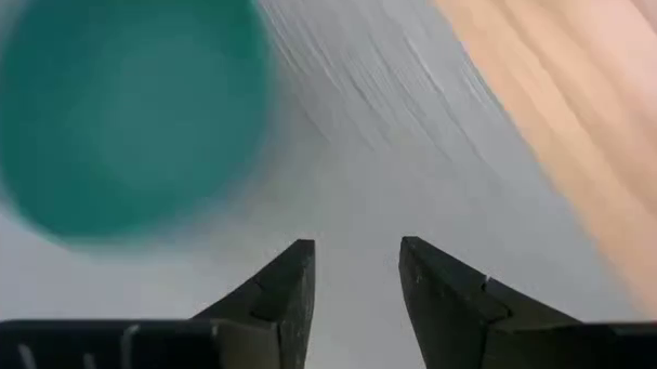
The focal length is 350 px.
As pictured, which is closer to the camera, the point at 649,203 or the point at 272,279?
the point at 272,279

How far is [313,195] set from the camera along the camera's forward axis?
8.55 inches

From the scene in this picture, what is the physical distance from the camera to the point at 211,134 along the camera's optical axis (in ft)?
0.709

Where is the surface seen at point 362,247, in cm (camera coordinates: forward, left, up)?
(21.1, -2.0, -3.8)

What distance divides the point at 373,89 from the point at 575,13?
0.119 m

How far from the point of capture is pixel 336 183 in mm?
215

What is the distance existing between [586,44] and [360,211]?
157 millimetres

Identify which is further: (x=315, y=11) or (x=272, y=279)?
(x=315, y=11)

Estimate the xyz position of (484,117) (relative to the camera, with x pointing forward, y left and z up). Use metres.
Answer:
(0.202, -0.090, 0.039)

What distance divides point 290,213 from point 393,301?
0.081 metres

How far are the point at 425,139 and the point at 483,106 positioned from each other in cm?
3.7

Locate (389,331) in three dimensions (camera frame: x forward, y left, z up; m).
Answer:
(0.207, -0.036, -0.087)

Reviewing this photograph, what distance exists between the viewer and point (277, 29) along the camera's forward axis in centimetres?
22.4

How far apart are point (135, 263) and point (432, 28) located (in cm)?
24.3

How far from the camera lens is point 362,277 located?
0.210 m

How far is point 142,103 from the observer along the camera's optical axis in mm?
202

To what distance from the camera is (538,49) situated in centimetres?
19.9

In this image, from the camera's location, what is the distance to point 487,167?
201mm

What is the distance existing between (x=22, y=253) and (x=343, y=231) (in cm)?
23.5

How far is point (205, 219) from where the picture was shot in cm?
22.7
